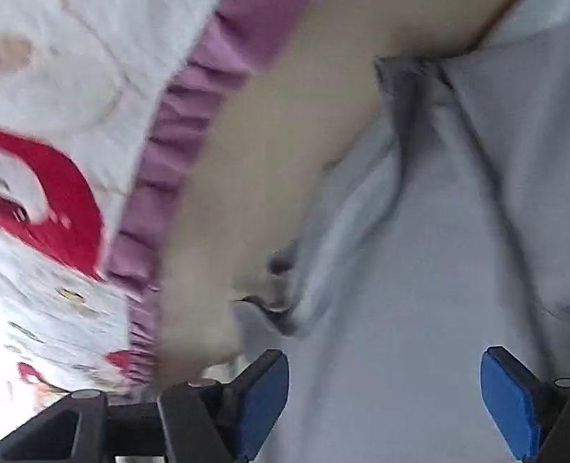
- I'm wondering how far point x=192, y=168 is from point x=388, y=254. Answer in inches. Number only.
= 8.6
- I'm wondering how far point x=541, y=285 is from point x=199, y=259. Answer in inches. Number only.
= 18.8
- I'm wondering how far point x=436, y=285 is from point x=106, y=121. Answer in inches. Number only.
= 11.9
